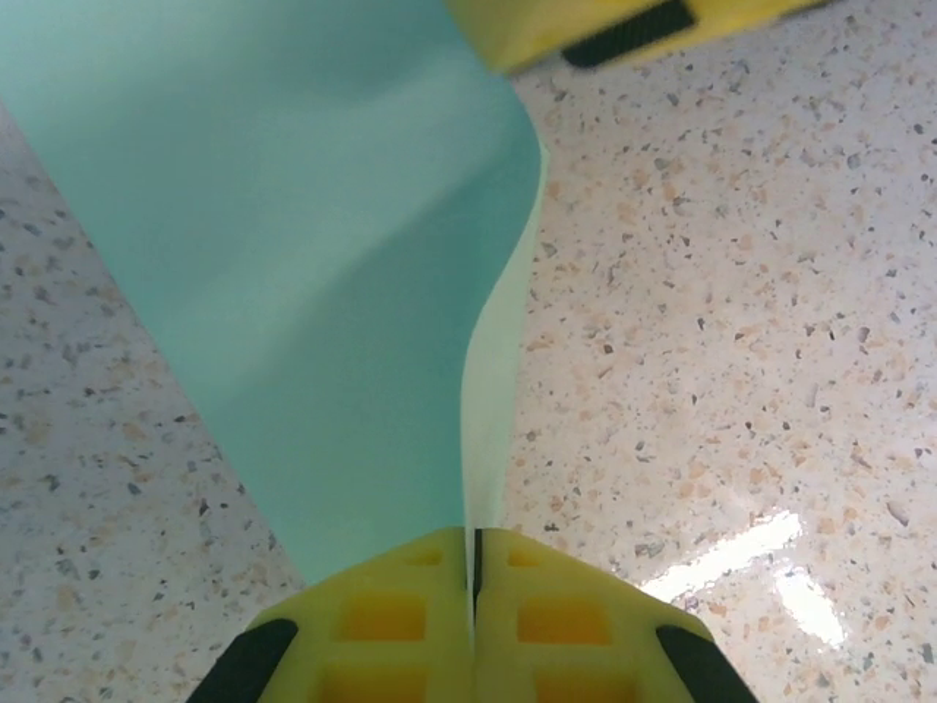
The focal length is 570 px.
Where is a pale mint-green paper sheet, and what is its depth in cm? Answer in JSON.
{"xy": [300, 182], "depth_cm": 12.7}
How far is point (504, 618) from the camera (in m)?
0.06
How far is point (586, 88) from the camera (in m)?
0.13
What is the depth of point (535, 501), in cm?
12.3
